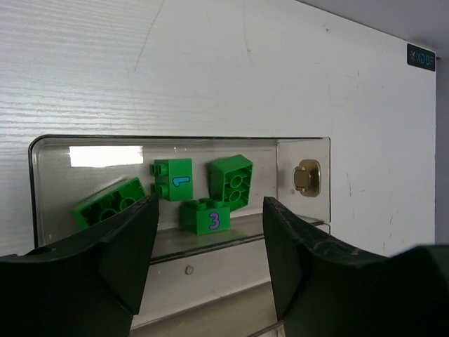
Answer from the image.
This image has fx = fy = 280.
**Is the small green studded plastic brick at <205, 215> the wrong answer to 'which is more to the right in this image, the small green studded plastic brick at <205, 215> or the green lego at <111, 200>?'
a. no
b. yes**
a

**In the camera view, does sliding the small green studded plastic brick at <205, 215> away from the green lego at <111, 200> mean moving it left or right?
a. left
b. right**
b

